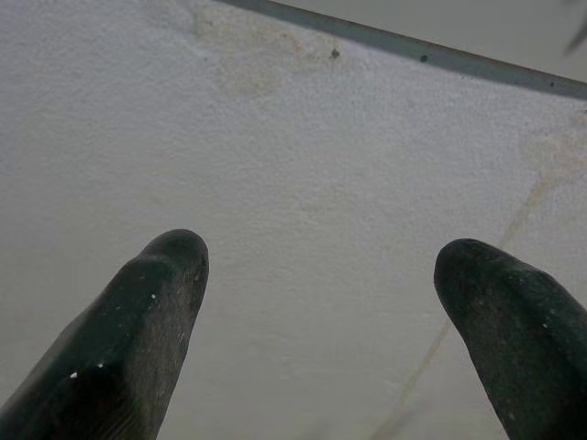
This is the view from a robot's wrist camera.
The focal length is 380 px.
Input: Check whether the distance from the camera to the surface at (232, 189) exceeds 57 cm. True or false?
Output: false
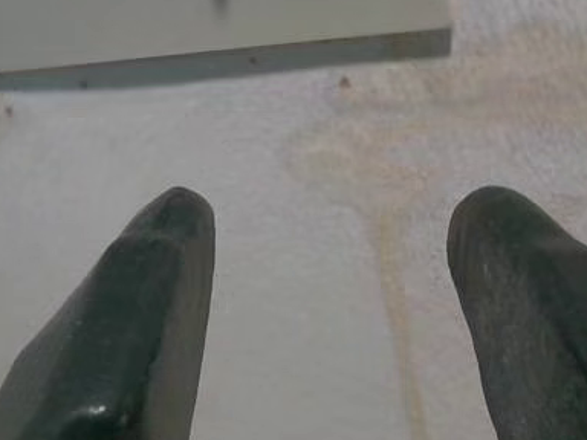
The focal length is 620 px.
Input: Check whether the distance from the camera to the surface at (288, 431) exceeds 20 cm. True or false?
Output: true
